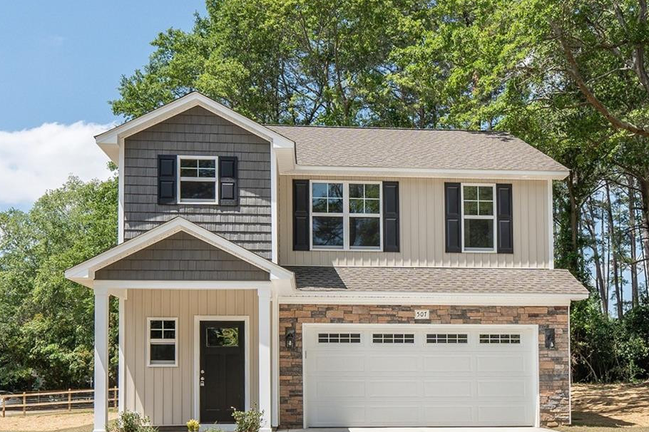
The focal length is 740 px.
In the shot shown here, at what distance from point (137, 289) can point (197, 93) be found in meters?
3.90

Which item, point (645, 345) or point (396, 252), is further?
point (645, 345)

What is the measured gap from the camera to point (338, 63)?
29.8 meters

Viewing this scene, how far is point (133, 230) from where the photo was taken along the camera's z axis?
555 inches

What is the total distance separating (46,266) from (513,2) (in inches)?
1062

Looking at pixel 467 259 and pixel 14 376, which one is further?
pixel 14 376

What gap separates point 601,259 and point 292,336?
77.8 feet

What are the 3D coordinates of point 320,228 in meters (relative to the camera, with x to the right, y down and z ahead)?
(-0.08, 0.27, 15.85)

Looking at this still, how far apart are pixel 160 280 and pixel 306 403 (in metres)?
4.21

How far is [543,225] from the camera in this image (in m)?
16.4

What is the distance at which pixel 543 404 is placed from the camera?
49.4 ft

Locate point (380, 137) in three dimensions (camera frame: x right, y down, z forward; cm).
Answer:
(138, -194, 1835)

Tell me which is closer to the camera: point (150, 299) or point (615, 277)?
point (150, 299)

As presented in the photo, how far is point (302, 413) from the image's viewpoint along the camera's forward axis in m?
14.6

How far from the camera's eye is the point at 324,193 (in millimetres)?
15971

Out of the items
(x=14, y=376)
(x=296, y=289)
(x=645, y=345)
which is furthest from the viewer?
(x=14, y=376)

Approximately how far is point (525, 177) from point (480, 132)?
3191 mm

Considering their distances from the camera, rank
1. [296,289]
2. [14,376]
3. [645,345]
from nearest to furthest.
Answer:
[296,289] → [645,345] → [14,376]

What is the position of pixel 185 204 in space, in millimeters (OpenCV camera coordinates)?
(-2688, -214, 14324)

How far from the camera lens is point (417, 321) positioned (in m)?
15.0

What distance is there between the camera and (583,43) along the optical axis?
61.5 ft

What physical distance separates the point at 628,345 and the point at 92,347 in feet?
71.6

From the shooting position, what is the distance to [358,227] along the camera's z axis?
52.3 ft
